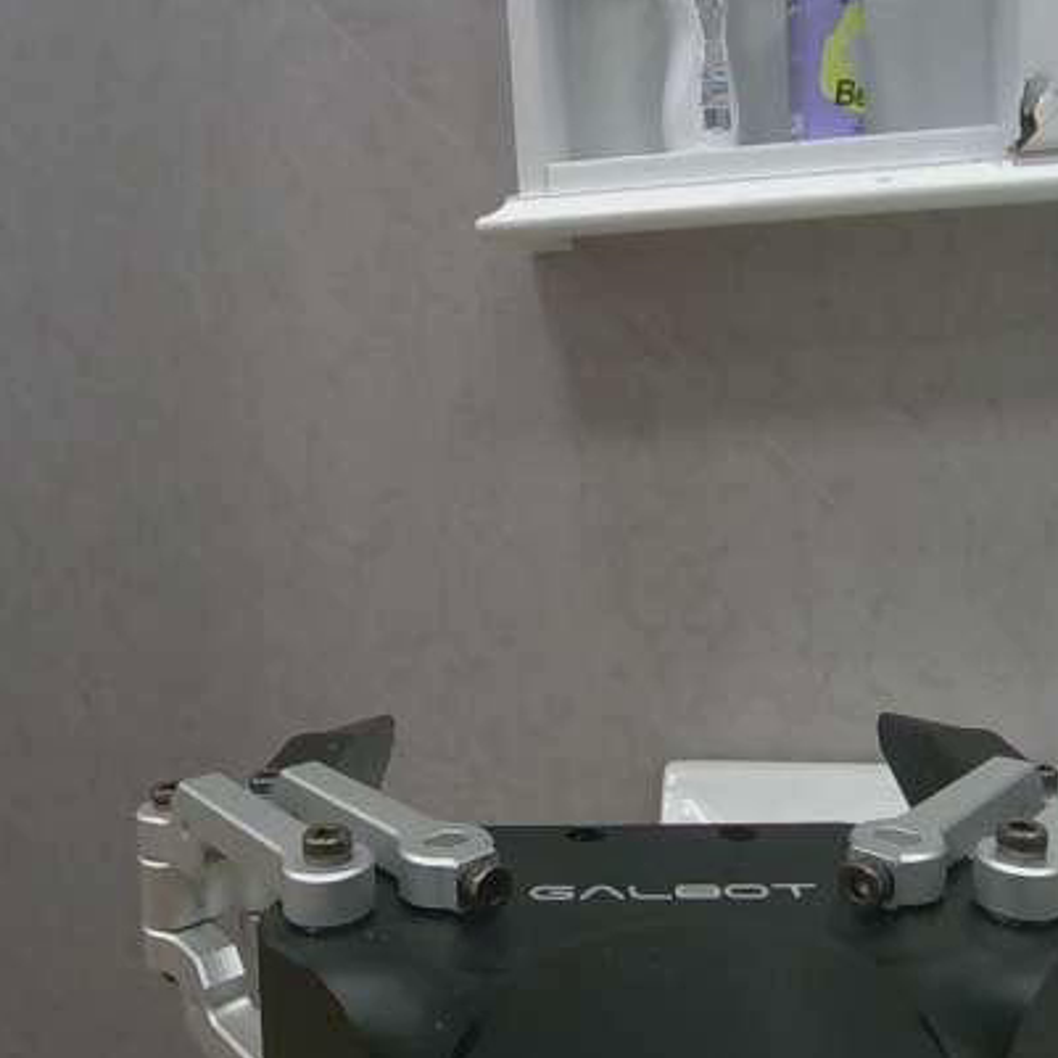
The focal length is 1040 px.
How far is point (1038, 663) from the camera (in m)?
0.681
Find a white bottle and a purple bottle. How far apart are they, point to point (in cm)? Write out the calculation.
White bottle: at (700, 98), depth ≈ 59.8 cm
Purple bottle: at (824, 6), depth ≈ 57.7 cm
Gap in the image plane ≈ 8.1 cm
Depth gap = 59.8 - 57.7 = 2.1 cm
Distance = sqrt(gap in the image plane^2 + depth gap^2) = sqrt(8.1^2 + 2.1^2) = 8.4 cm
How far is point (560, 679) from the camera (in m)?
0.746
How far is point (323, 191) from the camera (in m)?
0.723
